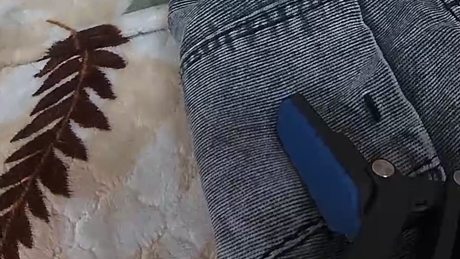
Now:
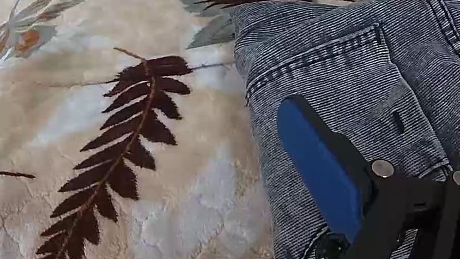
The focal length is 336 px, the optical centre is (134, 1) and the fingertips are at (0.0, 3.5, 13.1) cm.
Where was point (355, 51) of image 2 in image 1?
[315, 11]
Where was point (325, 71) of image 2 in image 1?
[276, 39]
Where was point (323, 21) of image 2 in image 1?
out of view
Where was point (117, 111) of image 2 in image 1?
[47, 93]
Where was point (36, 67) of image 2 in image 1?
out of view
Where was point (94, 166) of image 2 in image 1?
[24, 158]
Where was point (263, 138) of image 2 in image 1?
[197, 128]
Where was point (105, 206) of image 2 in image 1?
[36, 204]
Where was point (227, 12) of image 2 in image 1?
out of view
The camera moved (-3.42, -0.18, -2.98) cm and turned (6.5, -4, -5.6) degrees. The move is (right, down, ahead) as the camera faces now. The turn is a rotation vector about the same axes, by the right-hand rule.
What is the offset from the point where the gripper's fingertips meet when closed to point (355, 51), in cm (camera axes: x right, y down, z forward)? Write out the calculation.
In image 1: (315, 11)
Lens distortion: too large to triangulate
Depth ≈ 14.5 cm
Right of the camera ≈ 11.5 cm
Down from the camera ≈ 2.6 cm
From the fingertips = (right, down, depth) - fingertips = (11.5, 2.6, 14.5) - (0.0, 3.5, 13.1) = (11.5, -0.9, 1.4) cm
Between the fingers? no
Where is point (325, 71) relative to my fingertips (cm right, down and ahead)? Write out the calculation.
In image 1: (276, 39)
Lens distortion: too large to triangulate
Depth ≈ 14.7 cm
Right of the camera ≈ 9.7 cm
Down from the camera ≈ 3.5 cm
From the fingertips = (right, down, depth) - fingertips = (9.7, 3.5, 14.7) - (0.0, 3.5, 13.1) = (9.7, 0.0, 1.6) cm
Between the fingers? no
